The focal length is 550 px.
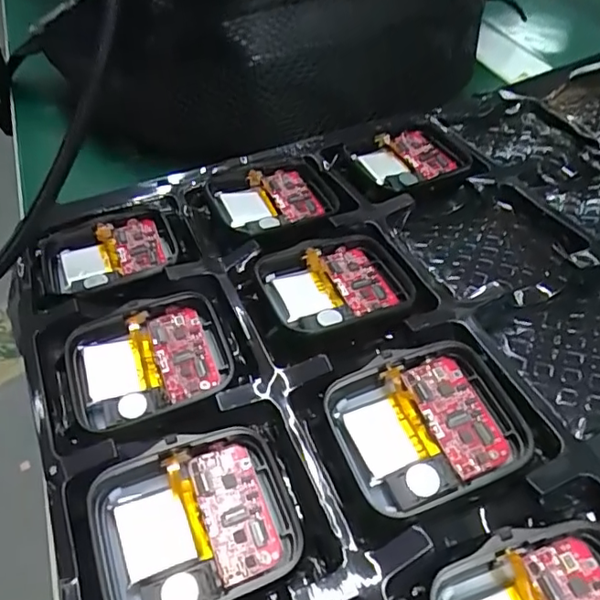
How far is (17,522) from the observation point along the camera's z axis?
824 mm

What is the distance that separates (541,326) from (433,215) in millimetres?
57

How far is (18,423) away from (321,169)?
34.54 inches

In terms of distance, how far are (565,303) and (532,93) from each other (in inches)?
5.19

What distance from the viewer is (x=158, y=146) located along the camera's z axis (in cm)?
27.7

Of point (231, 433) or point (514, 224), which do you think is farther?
point (514, 224)

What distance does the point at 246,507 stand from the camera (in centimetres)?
12.6

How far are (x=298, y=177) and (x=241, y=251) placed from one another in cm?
4.5

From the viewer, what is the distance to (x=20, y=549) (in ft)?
2.655

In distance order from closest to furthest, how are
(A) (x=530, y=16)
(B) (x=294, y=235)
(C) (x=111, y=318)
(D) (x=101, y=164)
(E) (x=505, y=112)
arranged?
(C) (x=111, y=318)
(B) (x=294, y=235)
(E) (x=505, y=112)
(D) (x=101, y=164)
(A) (x=530, y=16)

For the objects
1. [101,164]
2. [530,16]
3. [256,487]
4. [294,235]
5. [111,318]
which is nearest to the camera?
[256,487]

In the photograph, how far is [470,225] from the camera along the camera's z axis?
19.3 cm

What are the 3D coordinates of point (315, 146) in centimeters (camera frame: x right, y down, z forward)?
(0.6, -6.2, 22.2)

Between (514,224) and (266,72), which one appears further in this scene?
(266,72)

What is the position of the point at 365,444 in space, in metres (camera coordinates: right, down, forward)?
(0.015, 0.034, 0.131)

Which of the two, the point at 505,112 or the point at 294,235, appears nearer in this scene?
the point at 294,235

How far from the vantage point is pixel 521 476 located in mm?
124

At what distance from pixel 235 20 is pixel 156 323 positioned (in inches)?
7.35

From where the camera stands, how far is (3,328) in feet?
3.392

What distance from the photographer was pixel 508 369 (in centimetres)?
14.9

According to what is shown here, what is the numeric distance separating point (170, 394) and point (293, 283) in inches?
1.93

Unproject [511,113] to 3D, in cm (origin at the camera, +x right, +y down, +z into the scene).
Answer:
(9.6, -8.4, 25.0)

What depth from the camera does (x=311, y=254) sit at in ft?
0.576
